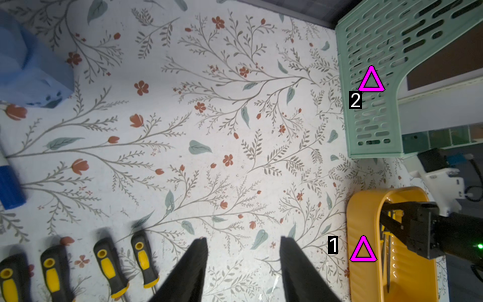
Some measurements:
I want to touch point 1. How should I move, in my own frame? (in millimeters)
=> 208 mm right, 179 mm down and 123 mm forward.
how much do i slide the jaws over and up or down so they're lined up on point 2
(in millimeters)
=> 222 mm right and 61 mm up.
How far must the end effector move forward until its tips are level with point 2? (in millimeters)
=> 247 mm.
